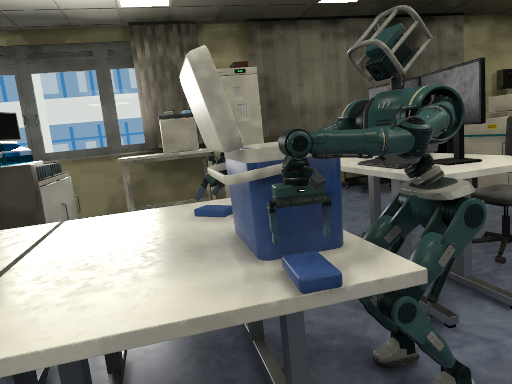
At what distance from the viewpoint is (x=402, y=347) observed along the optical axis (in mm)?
1618

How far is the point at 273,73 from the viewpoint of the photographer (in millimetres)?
5675

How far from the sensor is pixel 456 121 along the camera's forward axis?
1133 mm

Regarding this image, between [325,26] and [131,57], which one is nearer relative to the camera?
[131,57]

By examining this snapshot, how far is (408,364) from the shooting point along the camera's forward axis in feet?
5.41

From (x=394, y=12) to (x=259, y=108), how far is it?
3.91 metres

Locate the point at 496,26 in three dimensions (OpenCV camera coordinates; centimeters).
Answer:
(423.3, -291.3, 675.0)

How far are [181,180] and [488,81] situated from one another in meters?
5.68

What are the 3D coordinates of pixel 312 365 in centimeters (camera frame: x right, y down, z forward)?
(25.2, 77.3, 170.9)

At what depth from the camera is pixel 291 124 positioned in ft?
19.17

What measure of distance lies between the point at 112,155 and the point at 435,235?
4.90 meters

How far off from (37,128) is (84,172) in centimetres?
82.0

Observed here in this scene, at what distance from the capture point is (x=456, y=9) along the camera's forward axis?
610.7 centimetres

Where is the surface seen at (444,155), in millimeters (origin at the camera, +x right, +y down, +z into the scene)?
(1211, -235, 2464)

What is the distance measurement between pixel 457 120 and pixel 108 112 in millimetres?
5053

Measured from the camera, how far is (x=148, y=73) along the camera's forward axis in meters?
5.21

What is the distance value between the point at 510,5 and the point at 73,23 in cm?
663.4

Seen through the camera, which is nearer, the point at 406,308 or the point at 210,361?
the point at 406,308

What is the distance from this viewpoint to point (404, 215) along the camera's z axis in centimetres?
152.8

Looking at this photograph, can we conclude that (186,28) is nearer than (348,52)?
No

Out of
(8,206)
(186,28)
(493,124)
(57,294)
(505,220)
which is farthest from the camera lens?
(186,28)

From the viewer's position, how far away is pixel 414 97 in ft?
3.74

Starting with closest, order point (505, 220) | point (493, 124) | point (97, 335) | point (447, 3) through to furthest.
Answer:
point (97, 335) → point (505, 220) → point (493, 124) → point (447, 3)
